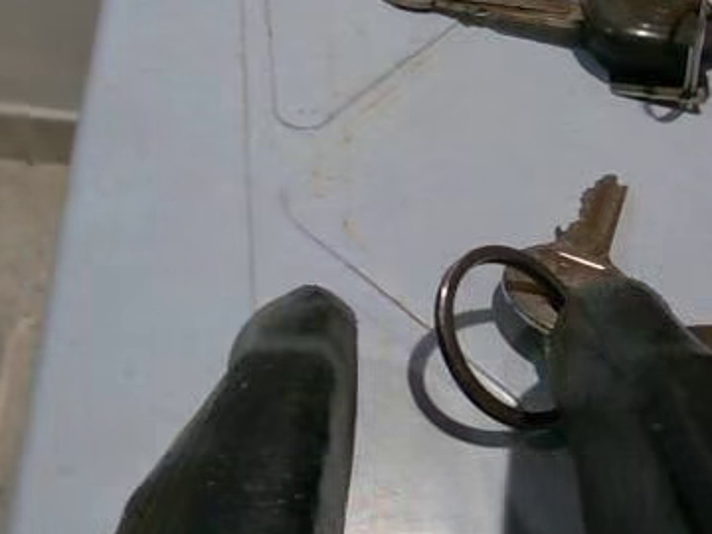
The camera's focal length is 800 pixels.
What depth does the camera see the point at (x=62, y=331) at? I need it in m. approximately 0.109m
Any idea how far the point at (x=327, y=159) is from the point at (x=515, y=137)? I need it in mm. approximately 37mm
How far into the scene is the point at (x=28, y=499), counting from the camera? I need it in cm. approximately 9.3cm
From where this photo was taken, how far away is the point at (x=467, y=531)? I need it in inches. approximately 3.9in
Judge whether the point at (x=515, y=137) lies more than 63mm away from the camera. yep
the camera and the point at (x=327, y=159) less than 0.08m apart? nope
